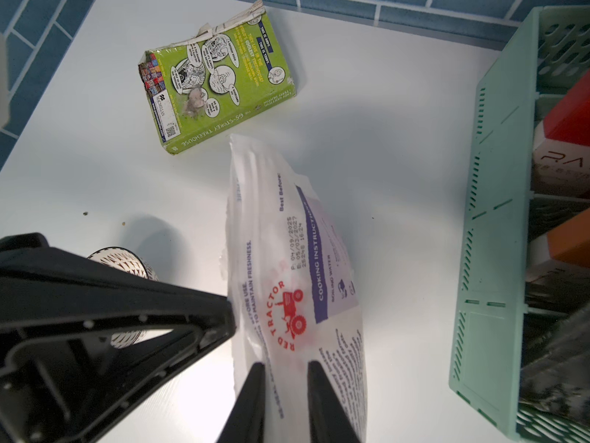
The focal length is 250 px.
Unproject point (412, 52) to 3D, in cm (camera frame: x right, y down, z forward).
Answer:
(15.4, -20.9, 34.7)

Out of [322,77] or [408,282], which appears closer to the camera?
[408,282]

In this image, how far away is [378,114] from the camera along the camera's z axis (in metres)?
0.33

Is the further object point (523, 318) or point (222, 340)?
point (523, 318)

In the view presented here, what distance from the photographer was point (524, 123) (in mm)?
225

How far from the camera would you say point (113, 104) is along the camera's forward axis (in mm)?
397

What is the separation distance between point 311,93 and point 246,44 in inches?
4.08

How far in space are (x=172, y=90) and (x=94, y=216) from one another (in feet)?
0.68

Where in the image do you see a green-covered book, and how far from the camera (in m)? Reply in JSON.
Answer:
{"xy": [218, 84], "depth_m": 0.332}

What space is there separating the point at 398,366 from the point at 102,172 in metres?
0.47

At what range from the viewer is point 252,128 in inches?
13.76

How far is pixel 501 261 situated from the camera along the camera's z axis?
0.719ft

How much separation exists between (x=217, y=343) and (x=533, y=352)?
22.8cm

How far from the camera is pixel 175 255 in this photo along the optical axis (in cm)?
32.2

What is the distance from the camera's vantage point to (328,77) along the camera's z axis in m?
0.35

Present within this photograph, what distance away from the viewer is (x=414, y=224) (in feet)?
0.97

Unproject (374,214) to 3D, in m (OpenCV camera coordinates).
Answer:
(0.094, -0.007, 0.304)

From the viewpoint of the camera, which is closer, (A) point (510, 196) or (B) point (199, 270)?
(A) point (510, 196)
